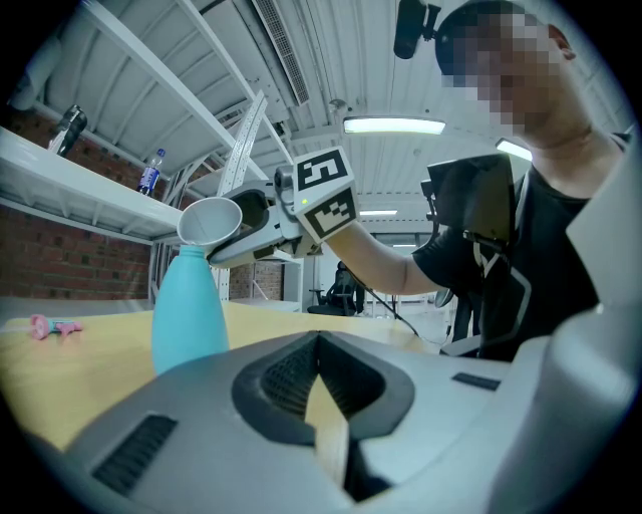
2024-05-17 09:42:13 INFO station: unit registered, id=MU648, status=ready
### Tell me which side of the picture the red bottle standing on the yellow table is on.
The bottle standing on the table is turquoise, not red, and it is on the left side.

### Give me the range from the camera to the point at (339, 284). (in centimeters) No need to be exact.
216

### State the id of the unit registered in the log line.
The registered unit's id is MU648.

### Compute the depth of the container near (189, 313) in camera coordinates. (in centimeters) No need to be exact.
11

### How far is the point near (212, 222) from where the picture was taken? (in centimeters) No need to be exact.
17

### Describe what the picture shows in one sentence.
A person in a dark top uses a hand-held gripper with square black-and-white markers to hold a pale funnel-like object at the top of a turquoise bottle on a yellow table, in a room with metal shelving and brick walls.

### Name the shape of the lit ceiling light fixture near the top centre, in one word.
Rectangular

